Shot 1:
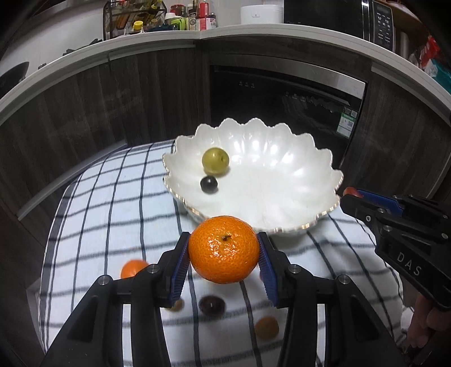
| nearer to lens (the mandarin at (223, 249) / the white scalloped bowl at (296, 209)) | mandarin |
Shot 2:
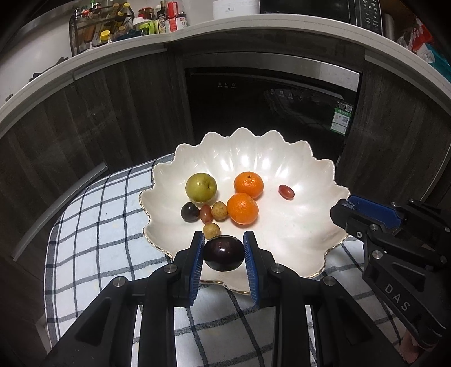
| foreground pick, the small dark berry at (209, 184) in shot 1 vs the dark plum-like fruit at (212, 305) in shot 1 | dark plum-like fruit |
